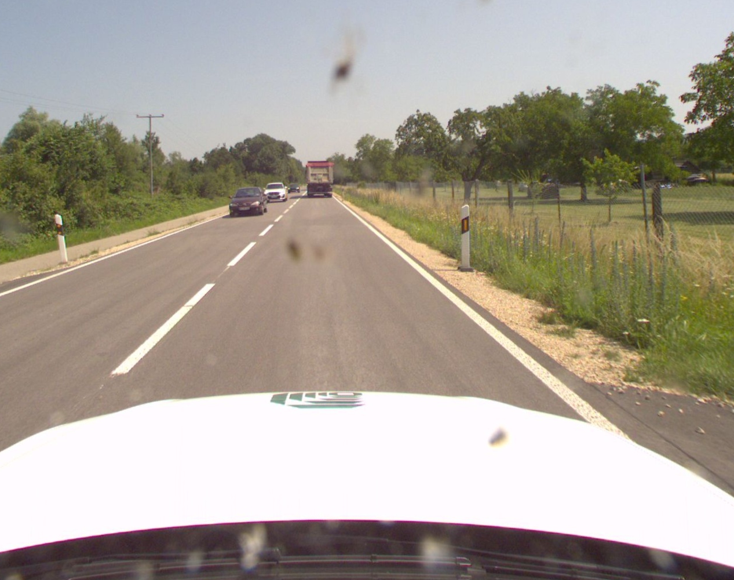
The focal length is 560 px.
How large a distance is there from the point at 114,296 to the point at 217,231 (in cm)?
1128

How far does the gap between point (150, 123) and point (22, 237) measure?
64070mm

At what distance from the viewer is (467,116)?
4116 cm

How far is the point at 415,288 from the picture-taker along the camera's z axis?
8.23 meters

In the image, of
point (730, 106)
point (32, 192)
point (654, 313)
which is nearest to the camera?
point (654, 313)

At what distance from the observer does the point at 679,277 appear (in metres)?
6.93

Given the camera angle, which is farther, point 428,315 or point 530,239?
point 530,239

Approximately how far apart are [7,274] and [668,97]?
140ft

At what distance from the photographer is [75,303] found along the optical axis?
7587mm

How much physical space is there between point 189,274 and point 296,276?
1957 mm

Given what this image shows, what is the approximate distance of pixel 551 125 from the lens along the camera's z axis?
42.5 m

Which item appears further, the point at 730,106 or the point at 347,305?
the point at 730,106

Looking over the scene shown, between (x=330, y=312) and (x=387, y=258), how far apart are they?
4634mm

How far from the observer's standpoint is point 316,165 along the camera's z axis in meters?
52.5

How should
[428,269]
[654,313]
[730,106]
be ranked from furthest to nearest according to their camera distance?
[730,106]
[428,269]
[654,313]

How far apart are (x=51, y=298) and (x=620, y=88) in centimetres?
4331

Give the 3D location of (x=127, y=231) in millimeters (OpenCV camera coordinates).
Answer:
(-10528, -2452, 23583)

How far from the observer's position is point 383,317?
655 cm

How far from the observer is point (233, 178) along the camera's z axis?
58595mm

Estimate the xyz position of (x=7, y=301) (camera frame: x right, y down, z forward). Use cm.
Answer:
(-537, 19, 804)

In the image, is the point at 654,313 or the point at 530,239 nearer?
the point at 654,313

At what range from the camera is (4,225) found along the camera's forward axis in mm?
16577

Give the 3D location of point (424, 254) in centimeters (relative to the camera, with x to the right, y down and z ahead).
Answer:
(117, -81, 1238)
